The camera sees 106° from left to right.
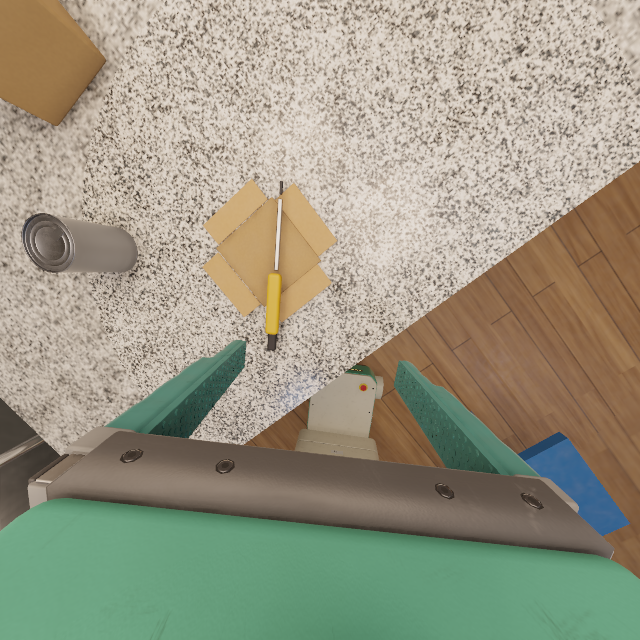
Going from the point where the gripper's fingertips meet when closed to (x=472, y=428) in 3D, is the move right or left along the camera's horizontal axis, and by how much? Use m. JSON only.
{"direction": "right", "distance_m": 0.071}

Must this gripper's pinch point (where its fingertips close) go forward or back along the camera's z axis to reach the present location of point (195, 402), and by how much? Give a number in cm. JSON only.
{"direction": "back", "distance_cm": 8.6}

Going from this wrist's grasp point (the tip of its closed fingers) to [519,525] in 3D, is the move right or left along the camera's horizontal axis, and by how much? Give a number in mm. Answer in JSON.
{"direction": "right", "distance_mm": 46}

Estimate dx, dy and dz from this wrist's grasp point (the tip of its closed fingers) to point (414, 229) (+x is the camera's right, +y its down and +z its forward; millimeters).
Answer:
(185, -216, 270)

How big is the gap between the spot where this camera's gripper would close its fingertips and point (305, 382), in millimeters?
373

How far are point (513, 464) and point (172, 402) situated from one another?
0.141 metres

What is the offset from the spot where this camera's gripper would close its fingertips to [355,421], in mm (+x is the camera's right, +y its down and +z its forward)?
(198, 533, 1149)

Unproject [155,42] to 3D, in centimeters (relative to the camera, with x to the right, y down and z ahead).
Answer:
(-30.6, -51.6, 44.8)

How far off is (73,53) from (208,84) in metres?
0.224

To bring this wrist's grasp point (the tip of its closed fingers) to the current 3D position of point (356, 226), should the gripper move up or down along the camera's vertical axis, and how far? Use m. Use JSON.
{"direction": "up", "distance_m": 0.225}

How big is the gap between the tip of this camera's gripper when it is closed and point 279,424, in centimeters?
161.9

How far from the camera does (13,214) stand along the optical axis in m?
0.537

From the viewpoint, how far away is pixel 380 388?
4.592 ft

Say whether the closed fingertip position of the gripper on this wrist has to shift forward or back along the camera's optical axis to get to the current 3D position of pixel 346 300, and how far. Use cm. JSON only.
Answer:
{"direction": "forward", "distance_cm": 30.9}

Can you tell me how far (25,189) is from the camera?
1.719ft

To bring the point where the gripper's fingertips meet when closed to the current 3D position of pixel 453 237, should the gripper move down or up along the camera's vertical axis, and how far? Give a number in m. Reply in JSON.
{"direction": "up", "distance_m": 0.199}

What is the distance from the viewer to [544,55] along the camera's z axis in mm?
405

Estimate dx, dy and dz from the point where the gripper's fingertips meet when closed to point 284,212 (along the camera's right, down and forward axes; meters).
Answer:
(-0.072, -0.253, 0.278)

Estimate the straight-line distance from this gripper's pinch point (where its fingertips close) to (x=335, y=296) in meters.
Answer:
0.323

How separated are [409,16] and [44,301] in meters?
0.950
